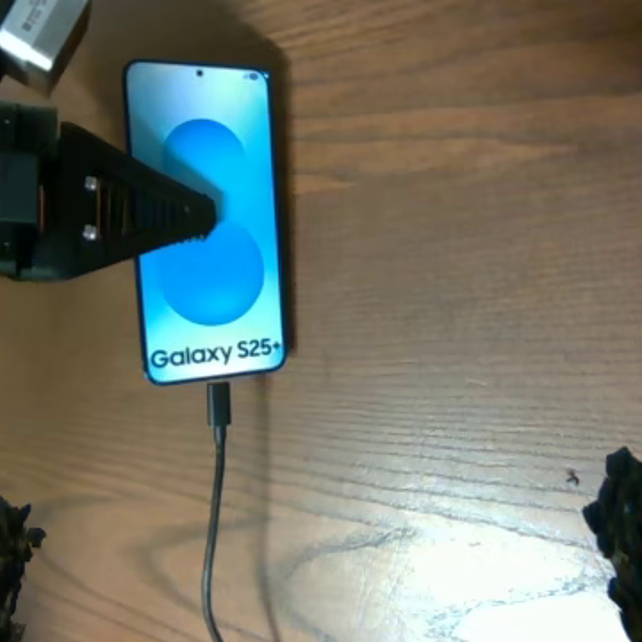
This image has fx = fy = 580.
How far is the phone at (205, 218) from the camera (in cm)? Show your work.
Physical size ≈ 15.6 cm
Endpoints: (195, 64), (217, 377)
Size in the image = √((217 − 195)² + (377 − 64)²) = 314 px
Depth = focal length × physical size / size in the image = 580 × 15.6 / 314 = 28.8 cm
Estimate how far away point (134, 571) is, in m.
0.378
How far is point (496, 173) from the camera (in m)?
0.269
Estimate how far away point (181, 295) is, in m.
0.283
